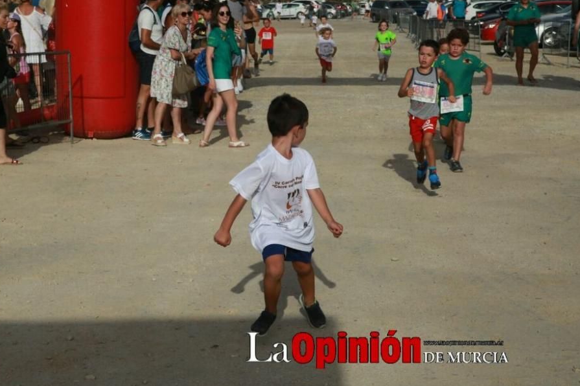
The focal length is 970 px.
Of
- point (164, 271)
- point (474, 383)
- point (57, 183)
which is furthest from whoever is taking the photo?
point (57, 183)

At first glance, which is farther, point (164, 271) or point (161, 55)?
point (161, 55)

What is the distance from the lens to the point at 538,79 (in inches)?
745

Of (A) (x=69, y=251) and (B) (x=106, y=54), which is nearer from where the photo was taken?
(A) (x=69, y=251)

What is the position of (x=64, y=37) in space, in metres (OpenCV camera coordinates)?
(-2.72, -1.88, 11.72)

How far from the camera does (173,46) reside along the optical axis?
36.8 feet

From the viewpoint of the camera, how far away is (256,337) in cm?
524

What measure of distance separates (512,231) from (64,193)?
4.03 meters

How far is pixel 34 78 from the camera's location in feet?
36.9

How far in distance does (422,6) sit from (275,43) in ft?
78.2

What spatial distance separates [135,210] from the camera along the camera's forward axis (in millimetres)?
8250

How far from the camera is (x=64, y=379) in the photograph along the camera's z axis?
4.72 metres

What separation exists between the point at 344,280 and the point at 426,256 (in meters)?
0.84

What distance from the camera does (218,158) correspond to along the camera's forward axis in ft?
35.0

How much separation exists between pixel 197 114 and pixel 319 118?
1.71 metres

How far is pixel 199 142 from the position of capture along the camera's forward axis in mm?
11851

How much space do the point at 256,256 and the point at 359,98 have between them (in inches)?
376

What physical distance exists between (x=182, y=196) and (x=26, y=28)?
5606 mm

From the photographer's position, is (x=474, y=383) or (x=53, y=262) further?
(x=53, y=262)

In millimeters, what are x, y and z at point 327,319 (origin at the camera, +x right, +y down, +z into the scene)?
(215, 725, 5578)

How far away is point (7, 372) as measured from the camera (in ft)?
15.8

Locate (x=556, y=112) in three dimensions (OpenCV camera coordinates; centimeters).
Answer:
(385, -117, 1408)

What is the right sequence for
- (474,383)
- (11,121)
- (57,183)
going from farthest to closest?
(11,121) → (57,183) → (474,383)
